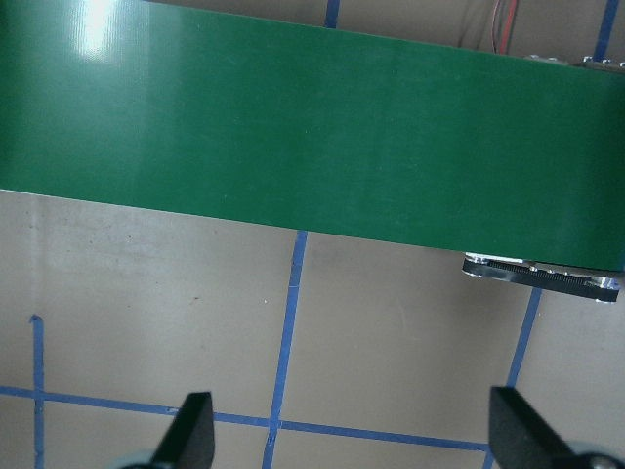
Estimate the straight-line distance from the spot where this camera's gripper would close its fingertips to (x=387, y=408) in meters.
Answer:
0.344

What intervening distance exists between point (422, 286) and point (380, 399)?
129 millimetres

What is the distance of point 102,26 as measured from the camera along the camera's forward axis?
31.9 cm

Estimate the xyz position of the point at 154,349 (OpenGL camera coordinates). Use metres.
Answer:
(-0.165, -0.119, -0.454)

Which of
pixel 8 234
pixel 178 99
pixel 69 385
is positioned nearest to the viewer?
pixel 178 99

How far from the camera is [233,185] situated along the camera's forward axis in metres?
0.344

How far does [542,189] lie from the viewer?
1.143ft

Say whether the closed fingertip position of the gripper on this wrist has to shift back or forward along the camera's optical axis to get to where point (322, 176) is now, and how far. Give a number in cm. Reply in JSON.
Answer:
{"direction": "forward", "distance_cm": 18.4}

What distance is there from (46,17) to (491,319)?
458 mm

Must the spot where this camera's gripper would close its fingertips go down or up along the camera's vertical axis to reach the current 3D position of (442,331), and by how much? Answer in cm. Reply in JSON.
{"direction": "down", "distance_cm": 4.1}

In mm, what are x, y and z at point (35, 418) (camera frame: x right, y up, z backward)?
(-298, -197, -472)

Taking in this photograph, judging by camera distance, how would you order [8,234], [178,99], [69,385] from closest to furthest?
[178,99], [8,234], [69,385]

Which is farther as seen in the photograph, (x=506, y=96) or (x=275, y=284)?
(x=275, y=284)

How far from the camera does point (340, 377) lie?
1.525ft

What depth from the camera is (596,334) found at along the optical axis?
1.500 feet

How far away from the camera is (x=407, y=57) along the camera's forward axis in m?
0.323

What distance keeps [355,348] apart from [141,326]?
0.216 meters

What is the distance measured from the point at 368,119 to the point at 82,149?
8.45 inches

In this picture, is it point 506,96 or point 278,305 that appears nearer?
point 506,96

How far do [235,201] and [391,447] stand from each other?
32.2 centimetres

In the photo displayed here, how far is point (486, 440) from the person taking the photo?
485mm

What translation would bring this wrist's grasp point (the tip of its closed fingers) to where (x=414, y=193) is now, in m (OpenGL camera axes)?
(0.063, 0.089, -0.187)

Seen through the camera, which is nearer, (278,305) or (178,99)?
(178,99)

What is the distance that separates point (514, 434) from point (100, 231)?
1.311 feet

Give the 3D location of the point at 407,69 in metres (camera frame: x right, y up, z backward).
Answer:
(0.064, 0.116, -0.325)

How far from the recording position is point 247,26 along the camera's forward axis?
31.9 centimetres

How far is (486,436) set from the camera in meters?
0.483
